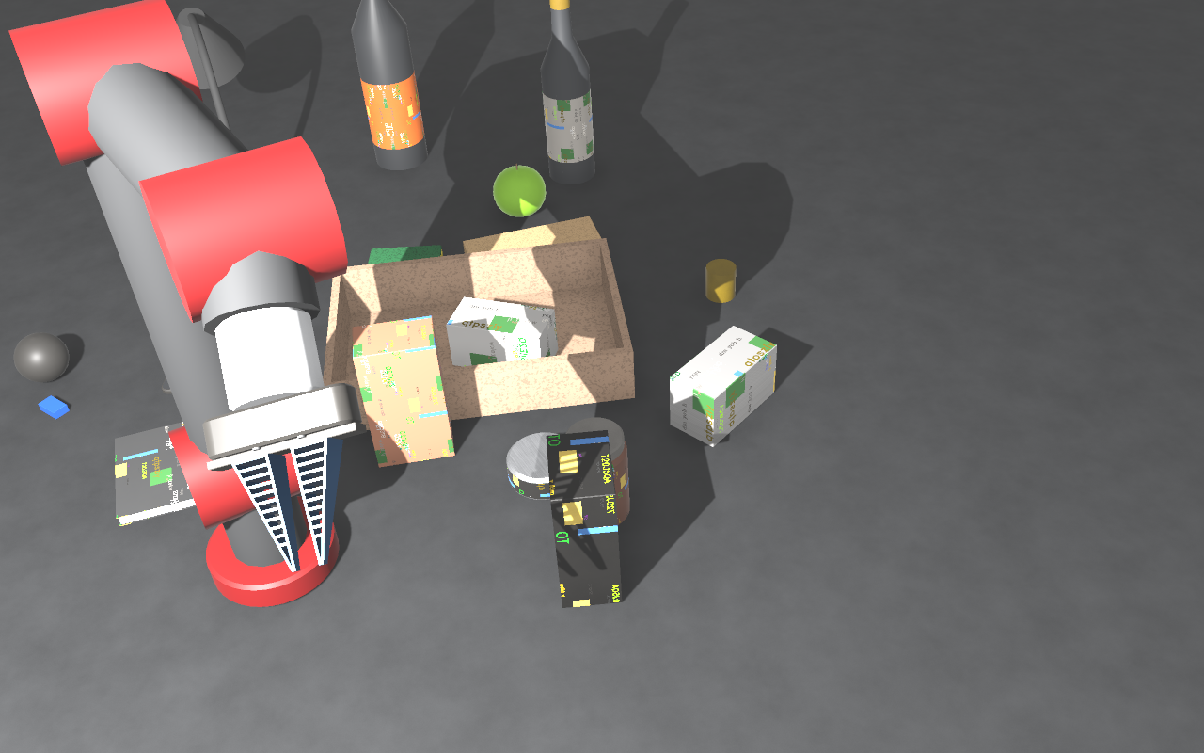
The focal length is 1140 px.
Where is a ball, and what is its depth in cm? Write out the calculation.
Position in the image: (41, 357)
Opposite edges: (41, 332), (41, 381)
Span in the image = 381 - 332 = 49 px
Actual span ~ 6.4 cm
Distance = focal length * actual span / span in the image = 1140 * 6.4 / 49 = 148.9 cm
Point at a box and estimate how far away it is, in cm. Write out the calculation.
Position in the image: (722, 385)
Opposite edges: (675, 427), (769, 341)
Span in the image = sqrt((769 - 675)**2 + (427 - 341)**2) = 127 px
Actual span ~ 15.5 cm
Distance = focal length * actual span / span in the image = 1140 * 15.5 / 127 = 139.1 cm
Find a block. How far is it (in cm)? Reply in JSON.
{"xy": [54, 407], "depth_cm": 147.7}
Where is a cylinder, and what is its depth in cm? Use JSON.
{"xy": [720, 280], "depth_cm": 157.5}
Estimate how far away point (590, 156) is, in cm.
185.5
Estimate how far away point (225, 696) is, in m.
1.14
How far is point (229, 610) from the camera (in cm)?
121.9
